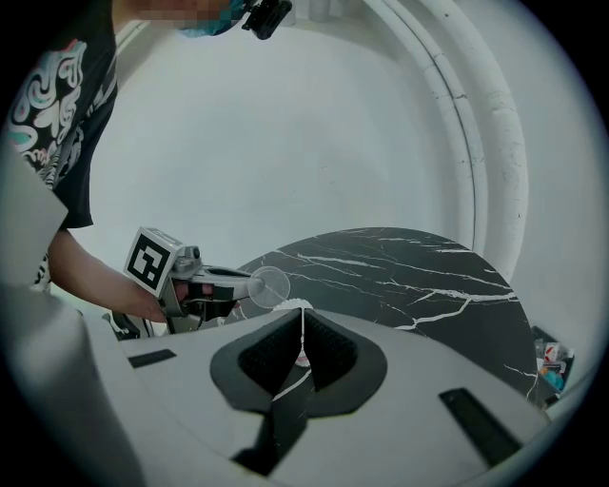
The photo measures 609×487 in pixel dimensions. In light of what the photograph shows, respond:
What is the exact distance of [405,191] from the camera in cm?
56.8

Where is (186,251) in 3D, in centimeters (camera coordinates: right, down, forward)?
(-17.7, 1.6, 17.8)

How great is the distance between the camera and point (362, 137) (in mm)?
519

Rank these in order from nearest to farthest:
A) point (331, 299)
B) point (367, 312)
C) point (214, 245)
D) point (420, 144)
point (367, 312), point (331, 299), point (420, 144), point (214, 245)

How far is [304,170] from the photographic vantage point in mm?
583

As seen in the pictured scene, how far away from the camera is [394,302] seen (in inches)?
7.46

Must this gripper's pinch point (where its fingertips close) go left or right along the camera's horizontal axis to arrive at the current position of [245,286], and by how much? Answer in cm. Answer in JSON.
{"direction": "left", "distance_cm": 7.3}

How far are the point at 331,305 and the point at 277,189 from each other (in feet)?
1.75

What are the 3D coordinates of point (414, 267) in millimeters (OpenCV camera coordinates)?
(209, 52, 234)

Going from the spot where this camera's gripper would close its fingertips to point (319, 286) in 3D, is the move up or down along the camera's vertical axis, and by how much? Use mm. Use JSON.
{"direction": "down", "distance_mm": 48}

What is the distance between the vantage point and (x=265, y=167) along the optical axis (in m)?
0.59

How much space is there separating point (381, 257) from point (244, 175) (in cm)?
63.9

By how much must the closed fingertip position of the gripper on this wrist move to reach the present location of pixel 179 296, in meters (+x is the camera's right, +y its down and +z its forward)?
(-0.153, 0.018, 0.035)

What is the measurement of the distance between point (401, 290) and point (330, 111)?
706 millimetres

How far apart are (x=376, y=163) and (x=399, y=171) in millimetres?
117

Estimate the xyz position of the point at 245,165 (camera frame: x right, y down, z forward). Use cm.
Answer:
(-27.4, -34.7, 58.5)

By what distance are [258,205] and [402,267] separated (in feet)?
1.98

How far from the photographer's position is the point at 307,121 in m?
0.51

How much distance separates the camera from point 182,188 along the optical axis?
627 millimetres

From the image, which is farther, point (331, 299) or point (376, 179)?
point (376, 179)

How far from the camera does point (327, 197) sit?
2.003 feet

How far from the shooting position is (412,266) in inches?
9.41

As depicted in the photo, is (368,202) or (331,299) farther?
(368,202)

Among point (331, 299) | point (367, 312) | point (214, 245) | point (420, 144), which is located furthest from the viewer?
point (214, 245)

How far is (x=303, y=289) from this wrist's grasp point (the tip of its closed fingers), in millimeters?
219

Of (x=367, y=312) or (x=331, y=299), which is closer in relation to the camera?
(x=367, y=312)

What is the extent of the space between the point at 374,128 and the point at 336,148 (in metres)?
0.20
